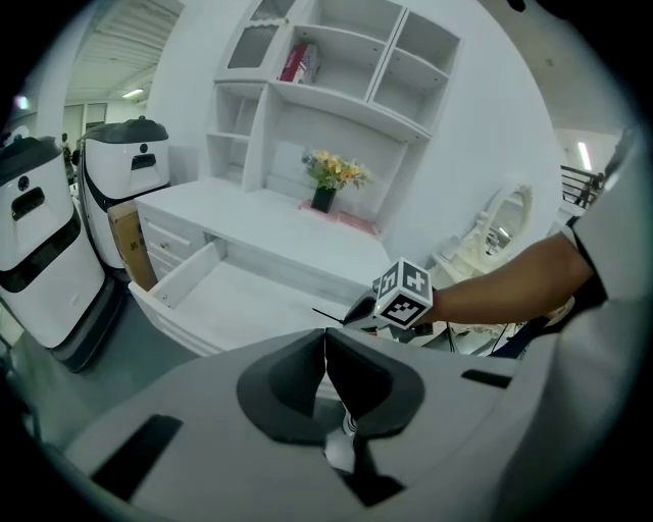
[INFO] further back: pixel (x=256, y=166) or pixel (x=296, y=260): pixel (x=256, y=166)
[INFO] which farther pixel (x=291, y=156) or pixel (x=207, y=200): pixel (x=291, y=156)
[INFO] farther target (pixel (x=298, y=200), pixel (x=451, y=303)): pixel (x=298, y=200)
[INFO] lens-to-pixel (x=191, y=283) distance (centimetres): 33.2
